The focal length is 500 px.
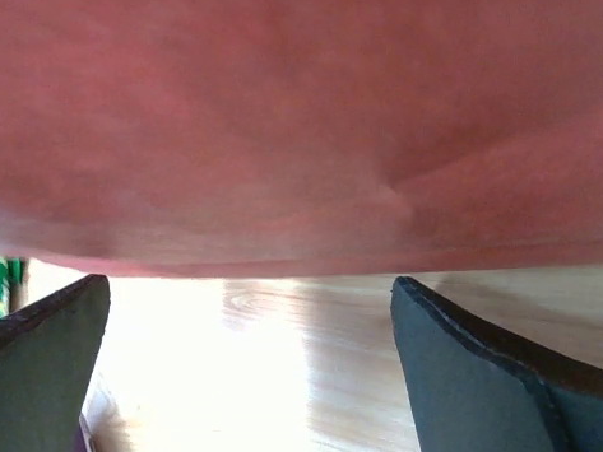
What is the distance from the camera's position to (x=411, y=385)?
0.135m

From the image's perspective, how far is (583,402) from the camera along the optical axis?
6.3 cm

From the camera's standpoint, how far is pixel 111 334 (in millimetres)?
256

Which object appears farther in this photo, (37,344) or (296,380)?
(296,380)

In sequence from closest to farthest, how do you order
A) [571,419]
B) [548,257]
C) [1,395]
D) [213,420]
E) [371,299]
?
[571,419]
[1,395]
[548,257]
[371,299]
[213,420]

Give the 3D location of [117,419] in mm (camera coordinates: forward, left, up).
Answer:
(236, 90, -95)

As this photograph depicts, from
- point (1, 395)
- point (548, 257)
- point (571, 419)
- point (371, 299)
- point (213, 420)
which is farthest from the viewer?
point (213, 420)

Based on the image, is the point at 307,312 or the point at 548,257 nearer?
the point at 548,257

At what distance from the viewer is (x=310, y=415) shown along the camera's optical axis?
6.88 inches

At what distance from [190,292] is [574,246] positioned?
0.514ft

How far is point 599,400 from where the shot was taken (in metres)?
0.061

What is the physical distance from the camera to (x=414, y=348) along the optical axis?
0.130m

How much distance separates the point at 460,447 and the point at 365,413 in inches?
2.61

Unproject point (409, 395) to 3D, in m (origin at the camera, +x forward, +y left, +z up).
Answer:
(0.134, -0.029, -0.045)

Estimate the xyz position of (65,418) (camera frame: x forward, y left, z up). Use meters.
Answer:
(0.116, 0.057, -0.047)

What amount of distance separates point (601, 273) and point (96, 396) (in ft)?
0.761

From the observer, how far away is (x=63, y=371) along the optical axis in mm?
115

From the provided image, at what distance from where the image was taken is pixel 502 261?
0.469 ft

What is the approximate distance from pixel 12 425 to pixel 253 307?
11.7 centimetres

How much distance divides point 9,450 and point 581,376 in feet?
0.334

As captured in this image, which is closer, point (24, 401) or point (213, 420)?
point (24, 401)

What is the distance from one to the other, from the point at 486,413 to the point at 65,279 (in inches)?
10.74

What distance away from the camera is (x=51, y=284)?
1.003 feet
